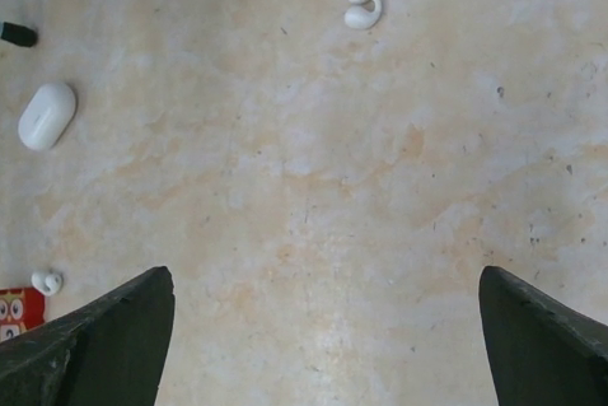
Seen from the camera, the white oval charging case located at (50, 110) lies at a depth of 466 millimetres.
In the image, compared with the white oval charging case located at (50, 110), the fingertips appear lower.
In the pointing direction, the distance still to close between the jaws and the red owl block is 158 millimetres.
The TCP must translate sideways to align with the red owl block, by 275 millimetres to the left.
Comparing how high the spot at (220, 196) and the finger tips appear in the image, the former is higher.
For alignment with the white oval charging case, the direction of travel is left.
